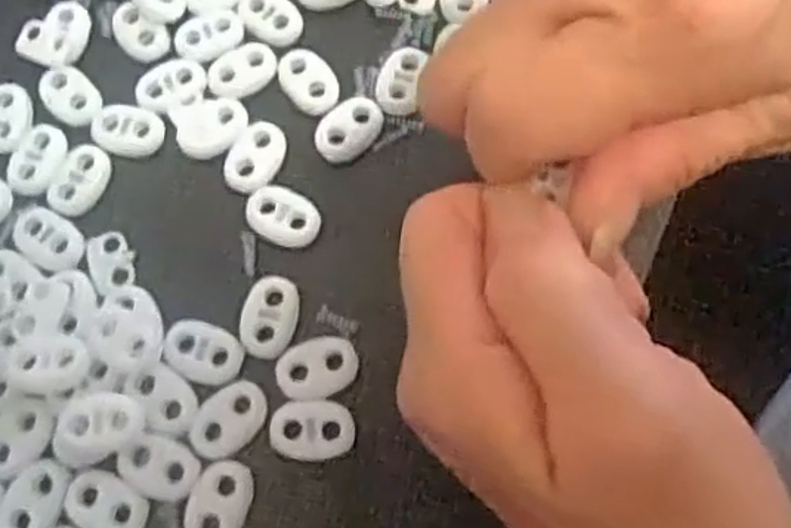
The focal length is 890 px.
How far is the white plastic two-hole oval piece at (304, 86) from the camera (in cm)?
27.5
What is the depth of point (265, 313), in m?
0.246
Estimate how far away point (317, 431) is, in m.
0.234
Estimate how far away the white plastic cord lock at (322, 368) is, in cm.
24.2
